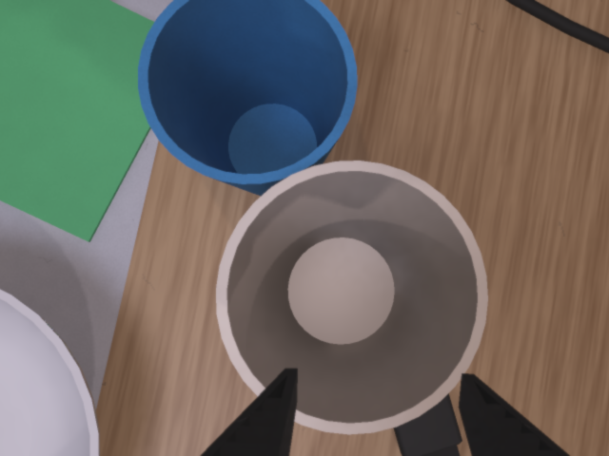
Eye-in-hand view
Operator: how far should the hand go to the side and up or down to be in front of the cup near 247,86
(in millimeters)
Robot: 49 mm to the left / 70 mm up.
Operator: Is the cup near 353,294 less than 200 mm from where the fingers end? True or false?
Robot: True.
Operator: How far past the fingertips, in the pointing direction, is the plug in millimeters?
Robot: Approx. 93 mm.
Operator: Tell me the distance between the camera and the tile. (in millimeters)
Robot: Approx. 264 mm.
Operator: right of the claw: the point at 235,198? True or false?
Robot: False.
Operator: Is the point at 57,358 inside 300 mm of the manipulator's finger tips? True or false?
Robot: True.
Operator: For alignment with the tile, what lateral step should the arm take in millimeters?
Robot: 139 mm to the left.
